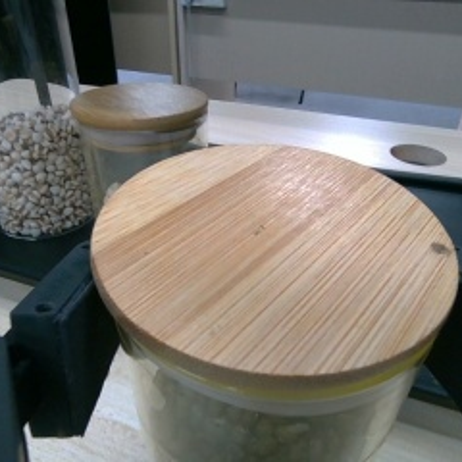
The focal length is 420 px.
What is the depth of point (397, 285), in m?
0.073
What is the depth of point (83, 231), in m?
0.294
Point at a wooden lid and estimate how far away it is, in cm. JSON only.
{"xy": [274, 258], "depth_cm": 7.8}
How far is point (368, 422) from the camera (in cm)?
7.1
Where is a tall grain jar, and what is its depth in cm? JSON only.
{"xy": [143, 120], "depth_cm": 21.3}
